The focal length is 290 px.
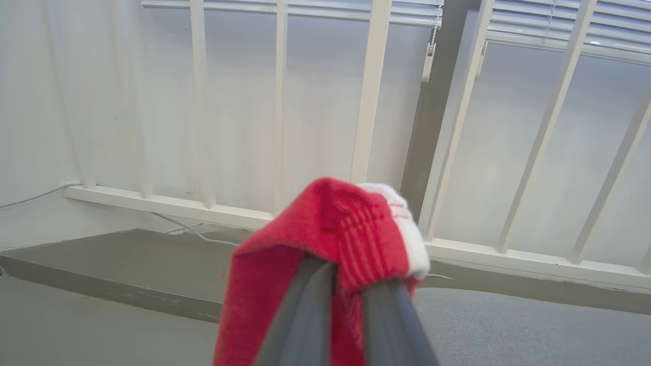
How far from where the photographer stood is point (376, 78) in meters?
0.638

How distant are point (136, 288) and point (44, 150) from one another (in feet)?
1.562

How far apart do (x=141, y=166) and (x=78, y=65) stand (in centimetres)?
32.6

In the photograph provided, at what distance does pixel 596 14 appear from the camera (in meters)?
0.583

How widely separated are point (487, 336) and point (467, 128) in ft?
2.132

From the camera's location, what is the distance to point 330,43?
854mm

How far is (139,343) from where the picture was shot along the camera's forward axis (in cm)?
69.9

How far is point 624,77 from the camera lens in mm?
724

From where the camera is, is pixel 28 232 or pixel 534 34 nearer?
pixel 534 34

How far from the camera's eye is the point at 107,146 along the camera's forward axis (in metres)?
0.905

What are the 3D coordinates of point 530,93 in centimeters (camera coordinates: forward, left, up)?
(79.7, -58.1, 25.5)

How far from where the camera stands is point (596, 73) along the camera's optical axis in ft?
2.433

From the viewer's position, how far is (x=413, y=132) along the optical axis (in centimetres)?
84.8

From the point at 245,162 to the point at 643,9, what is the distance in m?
1.121

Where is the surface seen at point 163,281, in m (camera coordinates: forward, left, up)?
(0.805, 0.448, -0.272)

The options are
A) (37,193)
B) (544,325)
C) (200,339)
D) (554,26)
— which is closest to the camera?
(544,325)

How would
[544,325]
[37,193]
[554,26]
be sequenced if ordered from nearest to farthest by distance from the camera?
[544,325] → [554,26] → [37,193]

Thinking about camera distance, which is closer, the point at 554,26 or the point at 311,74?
the point at 554,26

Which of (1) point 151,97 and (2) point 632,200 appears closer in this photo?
(2) point 632,200

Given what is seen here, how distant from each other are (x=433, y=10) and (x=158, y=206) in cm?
89.5

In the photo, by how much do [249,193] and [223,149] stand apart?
7.19 inches

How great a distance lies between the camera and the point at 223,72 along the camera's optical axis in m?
0.942

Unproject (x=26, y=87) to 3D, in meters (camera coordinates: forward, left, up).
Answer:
(0.749, 0.787, 0.252)
